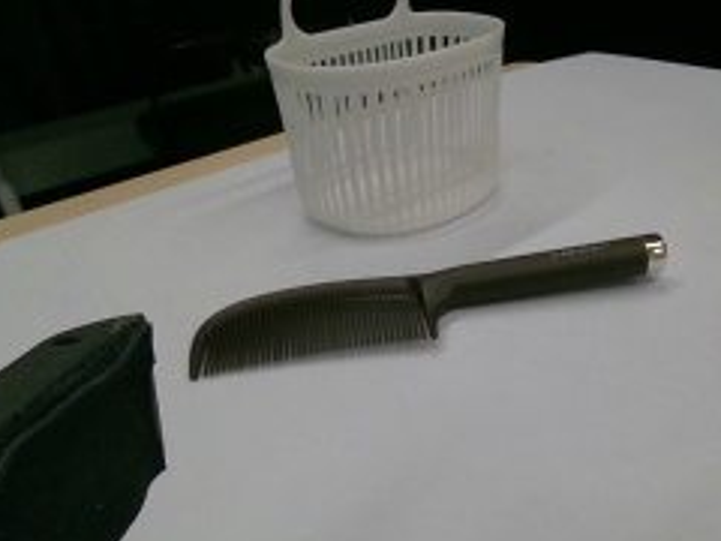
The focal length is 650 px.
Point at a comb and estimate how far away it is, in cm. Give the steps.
Pixel: (410, 302)
Opposite edges: (194, 342), (659, 264)
Size in pixels = sqrt((659 - 194)^2 + (342 - 264)^2) = 471 px
Real size ≈ 21.0 cm
Distance from the camera = focal length * real size / size in pixels = 650 * 21.0 / 471 = 29.0 cm
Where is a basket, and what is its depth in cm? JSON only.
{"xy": [389, 112], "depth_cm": 31.5}
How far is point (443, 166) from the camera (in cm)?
34.8
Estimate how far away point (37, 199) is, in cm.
152.7
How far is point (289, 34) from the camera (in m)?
0.355
